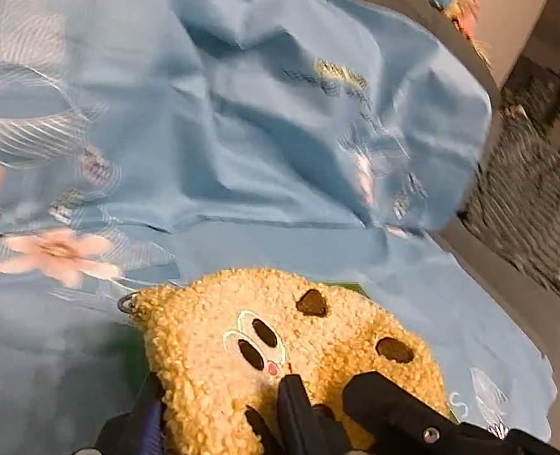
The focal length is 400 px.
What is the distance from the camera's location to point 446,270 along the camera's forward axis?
2.173 ft

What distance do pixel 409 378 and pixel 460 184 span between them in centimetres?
58.0

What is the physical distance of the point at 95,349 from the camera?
9.59 inches

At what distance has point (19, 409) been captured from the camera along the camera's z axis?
0.183 meters

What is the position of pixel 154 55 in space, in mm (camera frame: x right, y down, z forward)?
(-103, -154, 310)

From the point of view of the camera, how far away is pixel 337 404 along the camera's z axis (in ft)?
0.398

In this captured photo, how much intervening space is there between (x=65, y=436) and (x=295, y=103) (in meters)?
0.401

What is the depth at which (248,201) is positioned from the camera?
19.25 inches

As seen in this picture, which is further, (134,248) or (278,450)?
(134,248)

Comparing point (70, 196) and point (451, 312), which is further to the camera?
point (451, 312)

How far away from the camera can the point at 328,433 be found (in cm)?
8.4

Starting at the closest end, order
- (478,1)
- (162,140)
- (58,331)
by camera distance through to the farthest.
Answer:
(58,331)
(162,140)
(478,1)

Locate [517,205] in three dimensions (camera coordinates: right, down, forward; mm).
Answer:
(747, -95, 1079)

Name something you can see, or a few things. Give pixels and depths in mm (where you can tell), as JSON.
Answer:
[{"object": "blue floral sheet", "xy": [165, 91], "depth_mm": 367}, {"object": "yellow plush toy", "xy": [281, 380]}]

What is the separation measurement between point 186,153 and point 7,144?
0.207 meters

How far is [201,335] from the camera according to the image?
4.51 inches

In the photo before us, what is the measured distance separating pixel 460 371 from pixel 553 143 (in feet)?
14.051

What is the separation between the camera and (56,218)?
13.00 inches
